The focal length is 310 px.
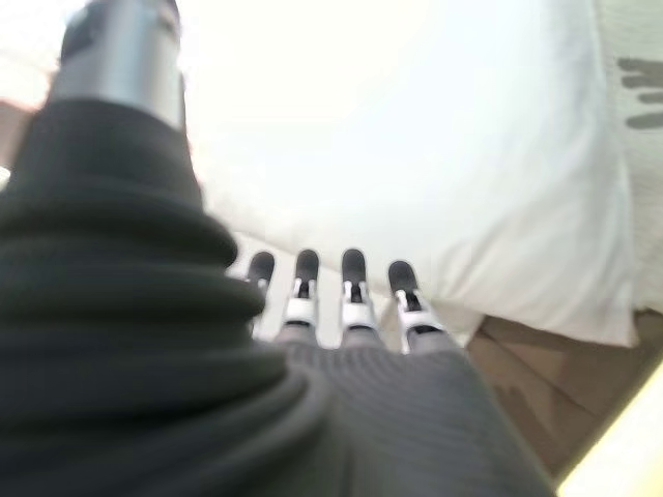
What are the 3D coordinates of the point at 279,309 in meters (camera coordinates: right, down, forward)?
(-0.055, 0.129, 0.686)

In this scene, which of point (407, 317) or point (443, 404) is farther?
point (407, 317)

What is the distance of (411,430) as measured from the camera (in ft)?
0.211

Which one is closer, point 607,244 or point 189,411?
point 189,411

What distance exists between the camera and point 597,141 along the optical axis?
0.983 ft

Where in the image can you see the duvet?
[414, 156]

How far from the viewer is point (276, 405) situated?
5.7cm

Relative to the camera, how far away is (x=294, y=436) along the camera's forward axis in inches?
2.13

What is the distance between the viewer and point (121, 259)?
0.051m

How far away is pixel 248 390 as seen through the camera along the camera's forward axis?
0.188 ft

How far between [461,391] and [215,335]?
0.201 ft

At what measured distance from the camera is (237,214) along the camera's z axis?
0.784 meters

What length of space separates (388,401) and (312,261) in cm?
9.4

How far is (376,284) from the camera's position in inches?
16.52

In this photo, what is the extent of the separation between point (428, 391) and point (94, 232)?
0.078m

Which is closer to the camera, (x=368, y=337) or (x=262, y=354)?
(x=262, y=354)

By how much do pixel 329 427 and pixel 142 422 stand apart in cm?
3.3

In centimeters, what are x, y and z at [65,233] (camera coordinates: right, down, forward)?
(-3.8, -0.3, 4.9)
